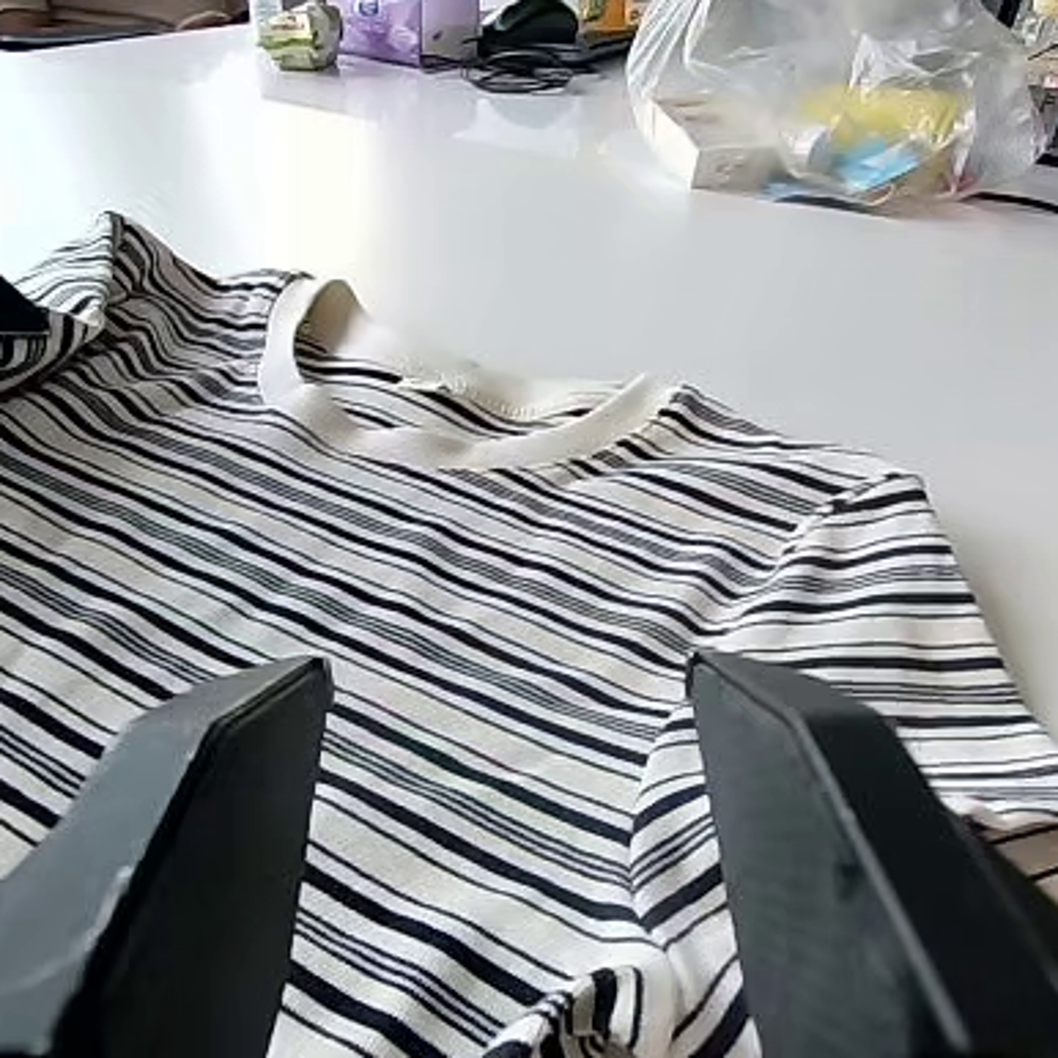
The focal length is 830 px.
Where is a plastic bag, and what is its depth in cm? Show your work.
Location: (826, 72)
Edges: (637, 40), (1028, 92)
Apparent size = sqrt((1028 - 637)**2 + (92 - 40)**2) = 394 px
Physical size ~ 26.4 cm
Depth = focal length * physical size / apparent size = 830 * 26.4 / 394 = 55.6 cm
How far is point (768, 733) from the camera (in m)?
0.078
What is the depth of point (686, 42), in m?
0.509
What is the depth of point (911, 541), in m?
0.226
